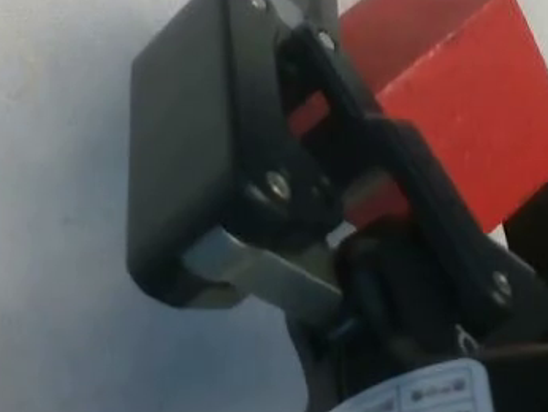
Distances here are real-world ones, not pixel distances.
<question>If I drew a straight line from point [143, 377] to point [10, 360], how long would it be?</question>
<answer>35 mm</answer>
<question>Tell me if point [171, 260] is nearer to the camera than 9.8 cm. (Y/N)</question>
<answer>N</answer>
